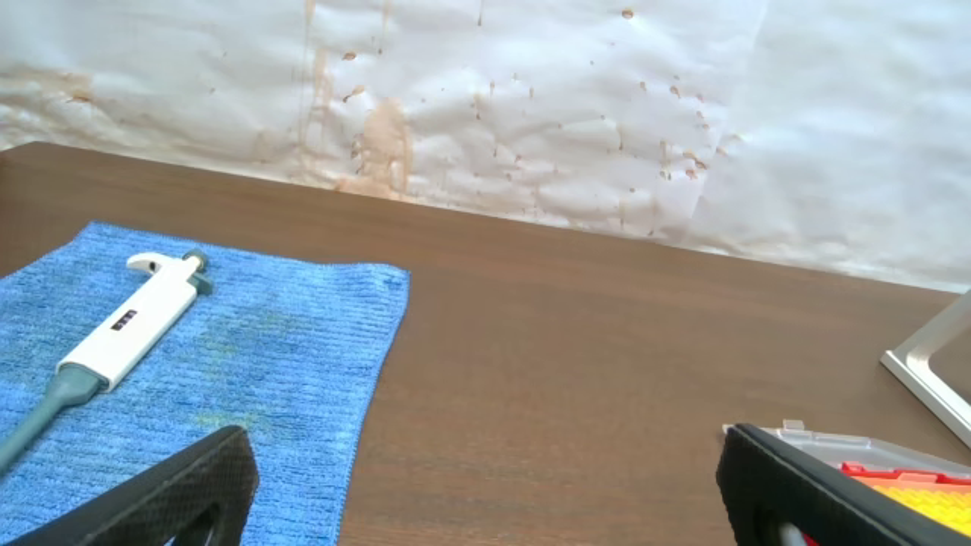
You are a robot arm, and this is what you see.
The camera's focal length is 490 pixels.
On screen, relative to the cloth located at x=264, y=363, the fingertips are lower.
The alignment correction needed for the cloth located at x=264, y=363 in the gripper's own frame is 16.0 centimetres to the left and 13.4 centimetres down.
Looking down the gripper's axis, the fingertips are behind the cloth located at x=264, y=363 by 19.8 centimetres.
